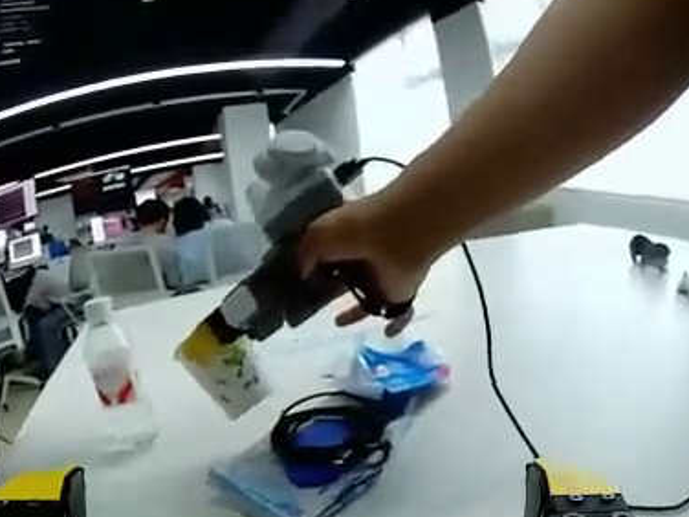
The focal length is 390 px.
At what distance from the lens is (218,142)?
591.4 centimetres

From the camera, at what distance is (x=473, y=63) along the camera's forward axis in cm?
291.3

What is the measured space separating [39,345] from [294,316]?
109.15 inches

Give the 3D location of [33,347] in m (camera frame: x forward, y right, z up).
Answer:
(2.048, -2.183, -0.568)

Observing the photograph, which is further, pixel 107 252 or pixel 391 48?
pixel 391 48

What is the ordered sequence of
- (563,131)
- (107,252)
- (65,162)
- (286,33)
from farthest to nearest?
(65,162), (286,33), (107,252), (563,131)

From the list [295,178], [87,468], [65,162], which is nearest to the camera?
[295,178]

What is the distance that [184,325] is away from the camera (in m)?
0.811

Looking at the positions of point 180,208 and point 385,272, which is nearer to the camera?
point 385,272

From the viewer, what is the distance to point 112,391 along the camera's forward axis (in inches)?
13.28

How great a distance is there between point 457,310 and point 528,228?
218.0 centimetres

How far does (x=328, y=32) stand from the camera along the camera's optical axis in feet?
12.686

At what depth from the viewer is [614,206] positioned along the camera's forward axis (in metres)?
2.120

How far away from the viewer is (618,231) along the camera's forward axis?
152.4 cm

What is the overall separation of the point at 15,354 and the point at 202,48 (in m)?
3.539

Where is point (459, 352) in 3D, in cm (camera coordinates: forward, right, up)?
(55.5, 17.5, -13.6)

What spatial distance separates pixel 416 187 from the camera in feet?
0.758

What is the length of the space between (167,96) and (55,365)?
13.219 feet

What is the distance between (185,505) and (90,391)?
0.351m

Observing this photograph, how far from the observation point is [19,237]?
2.616 metres

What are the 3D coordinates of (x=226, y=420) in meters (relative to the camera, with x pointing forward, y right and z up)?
(0.421, -0.139, -0.194)

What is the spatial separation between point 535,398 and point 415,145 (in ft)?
12.871

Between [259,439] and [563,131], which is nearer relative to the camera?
[563,131]
